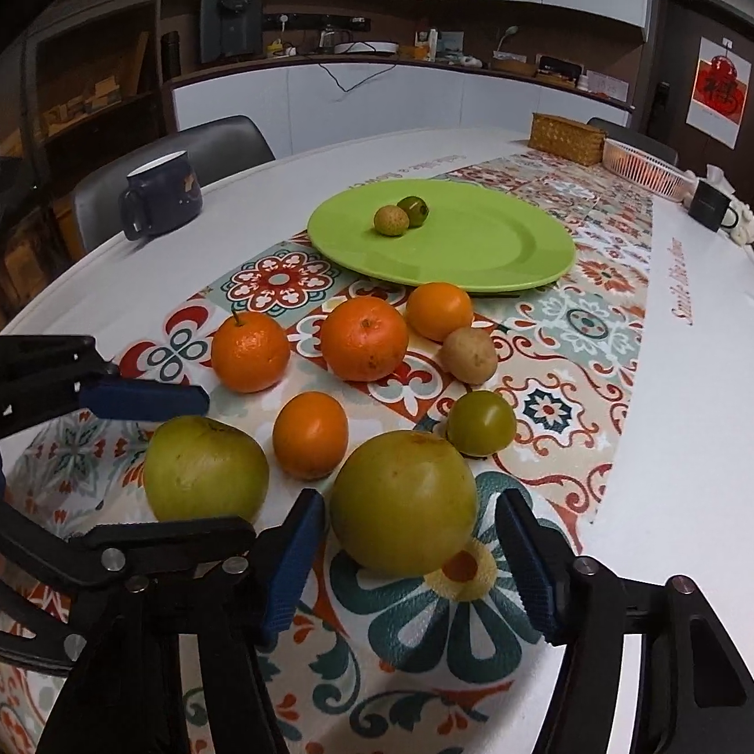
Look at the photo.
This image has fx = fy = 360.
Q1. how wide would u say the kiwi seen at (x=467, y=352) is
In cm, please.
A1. 2.8

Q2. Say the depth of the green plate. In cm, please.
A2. 27.4

